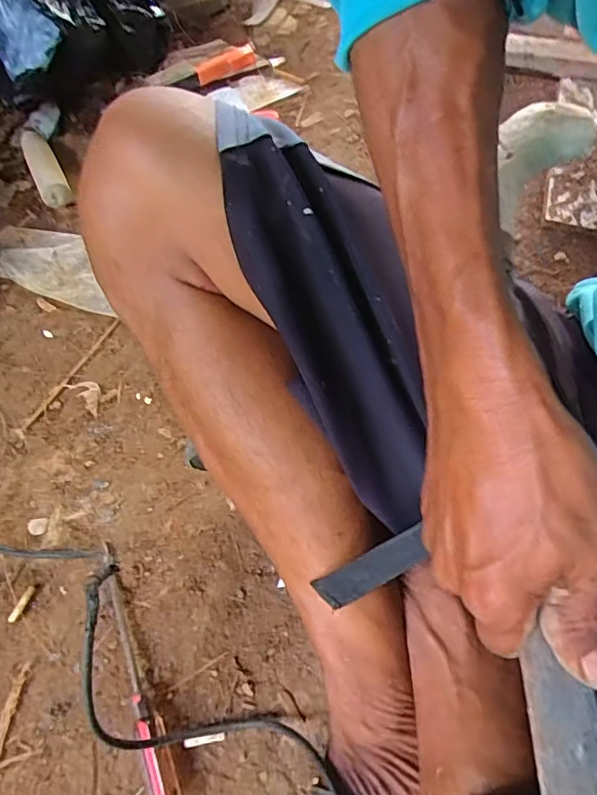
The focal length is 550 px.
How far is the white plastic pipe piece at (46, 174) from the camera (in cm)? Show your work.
Opposite edges: (28, 130), (62, 207)
Real size ≈ 10.9 cm
Size in pixels = √((62 − 28)² + (207 − 130)²) = 84 px
Depth = focal length × real size / size in pixels = 550 × 10.9 / 84 = 71.4 cm
